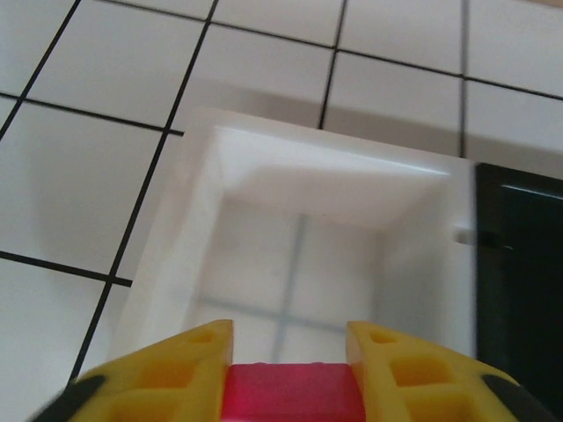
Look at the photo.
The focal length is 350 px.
hand move to the pink lego at 290,391 = right by 0.1 cm; down by 0.1 cm; back by 1.5 cm
